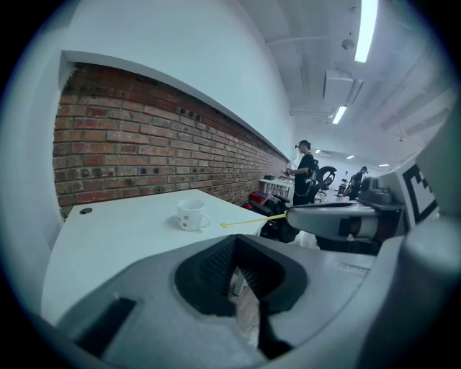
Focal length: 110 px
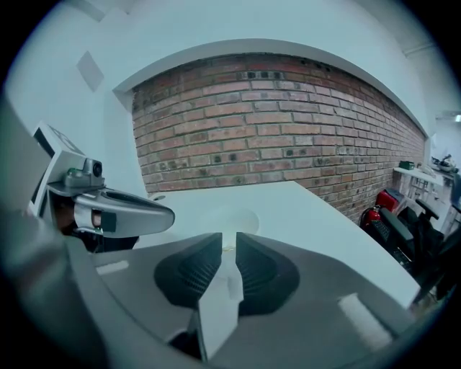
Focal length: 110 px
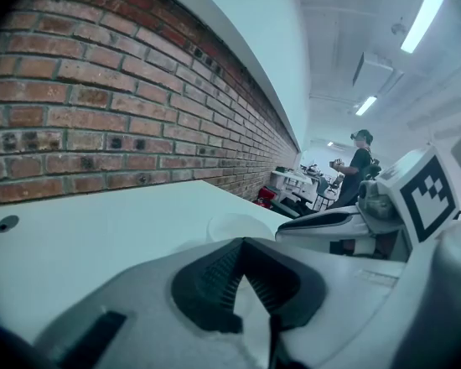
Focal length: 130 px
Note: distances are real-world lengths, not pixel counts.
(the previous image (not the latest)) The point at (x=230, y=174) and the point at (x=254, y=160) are 0.134m apart.
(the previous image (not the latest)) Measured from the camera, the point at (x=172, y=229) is 0.283m away.
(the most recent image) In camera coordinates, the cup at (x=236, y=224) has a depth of 0.220m.
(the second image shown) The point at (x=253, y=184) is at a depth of 0.567m.
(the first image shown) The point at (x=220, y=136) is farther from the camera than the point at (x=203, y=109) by 0.228m.
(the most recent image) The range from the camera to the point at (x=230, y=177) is 0.896m.
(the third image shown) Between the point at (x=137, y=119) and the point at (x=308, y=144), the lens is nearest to the point at (x=137, y=119).
